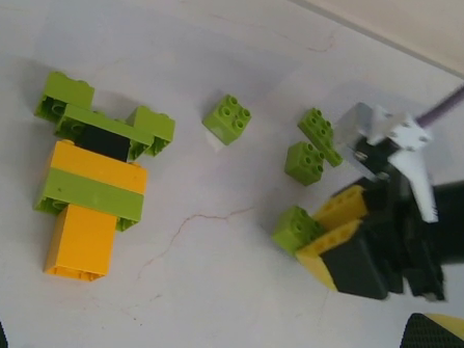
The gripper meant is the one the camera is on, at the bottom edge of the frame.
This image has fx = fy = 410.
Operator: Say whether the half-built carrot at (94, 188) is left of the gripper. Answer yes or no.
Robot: yes
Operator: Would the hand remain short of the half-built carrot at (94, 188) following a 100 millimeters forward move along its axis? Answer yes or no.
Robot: yes
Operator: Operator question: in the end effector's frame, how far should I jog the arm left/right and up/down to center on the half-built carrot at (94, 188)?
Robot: left by 66 millimeters / down by 42 millimeters
